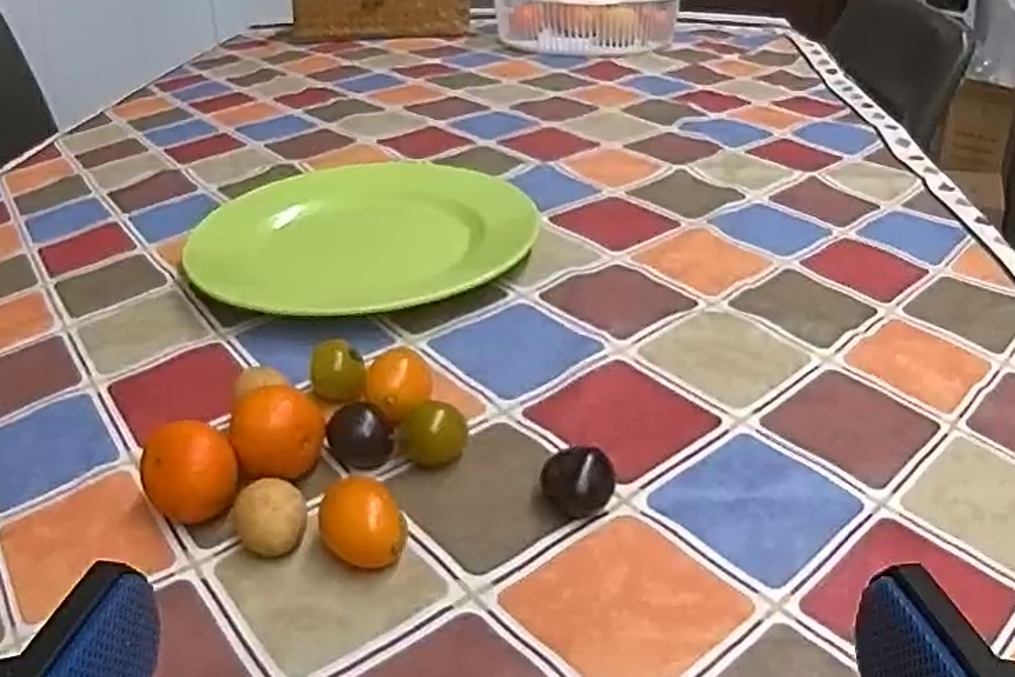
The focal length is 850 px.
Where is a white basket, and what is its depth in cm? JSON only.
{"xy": [552, 14], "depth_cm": 99.2}
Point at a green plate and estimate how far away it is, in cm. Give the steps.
Position in the image: (392, 232)
Edge pixels: (183, 253), (536, 225)
Apparent size = √((536 − 183)² + (253 − 225)²) = 354 px
True size ≈ 21.7 cm
Distance from the camera = focal length × true size / apparent size = 850 × 21.7 / 354 = 52.1 cm
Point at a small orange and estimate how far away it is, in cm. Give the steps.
Position in the image: (360, 524)
Edge pixels: (338, 481), (381, 567)
Apparent size = √((381 − 338)² + (567 − 481)²) = 96 px
True size ≈ 3.5 cm
Distance from the camera = focal length × true size / apparent size = 850 × 3.5 / 96 = 31.0 cm
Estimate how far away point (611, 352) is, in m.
0.42
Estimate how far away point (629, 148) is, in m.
0.70
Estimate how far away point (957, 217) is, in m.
0.56
